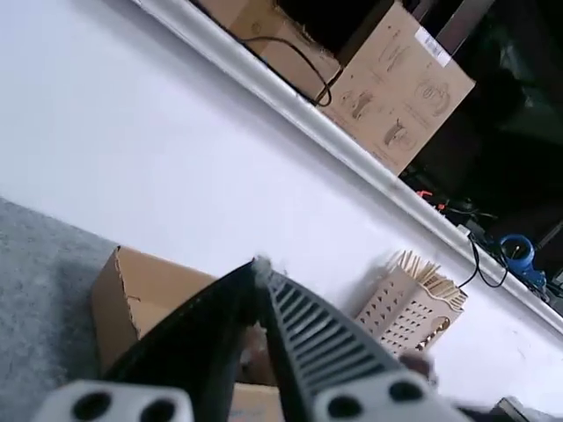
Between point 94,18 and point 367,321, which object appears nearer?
point 94,18

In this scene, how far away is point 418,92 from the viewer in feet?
1.928

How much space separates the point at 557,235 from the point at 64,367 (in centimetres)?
115.6

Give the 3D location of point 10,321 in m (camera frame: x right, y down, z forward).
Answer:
(-0.194, 0.079, 0.284)

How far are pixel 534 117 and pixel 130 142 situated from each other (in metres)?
1.090

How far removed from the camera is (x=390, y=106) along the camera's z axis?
1.927ft

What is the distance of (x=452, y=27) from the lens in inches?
27.85

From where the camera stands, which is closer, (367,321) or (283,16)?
(283,16)

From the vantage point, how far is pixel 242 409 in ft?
1.031

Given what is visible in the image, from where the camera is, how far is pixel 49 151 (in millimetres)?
411

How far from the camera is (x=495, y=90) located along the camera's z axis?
1024 mm

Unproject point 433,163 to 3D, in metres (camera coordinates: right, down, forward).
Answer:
(0.401, -0.128, 1.050)

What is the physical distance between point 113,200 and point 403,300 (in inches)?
17.90

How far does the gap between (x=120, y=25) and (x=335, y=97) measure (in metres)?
0.294

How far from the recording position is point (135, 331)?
0.921 ft

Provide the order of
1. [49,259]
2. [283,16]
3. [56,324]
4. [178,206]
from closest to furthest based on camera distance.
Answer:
[56,324] < [49,259] < [283,16] < [178,206]

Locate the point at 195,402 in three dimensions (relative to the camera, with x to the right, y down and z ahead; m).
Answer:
(-0.017, 0.037, 0.078)

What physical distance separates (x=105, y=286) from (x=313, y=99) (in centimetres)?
29.2

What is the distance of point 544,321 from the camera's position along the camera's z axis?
0.937m

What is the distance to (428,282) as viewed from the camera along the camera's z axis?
689 millimetres

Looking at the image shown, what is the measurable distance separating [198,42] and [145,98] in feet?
0.266

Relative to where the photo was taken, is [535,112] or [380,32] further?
[535,112]

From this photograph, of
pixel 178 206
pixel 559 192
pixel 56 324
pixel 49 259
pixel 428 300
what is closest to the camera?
pixel 56 324
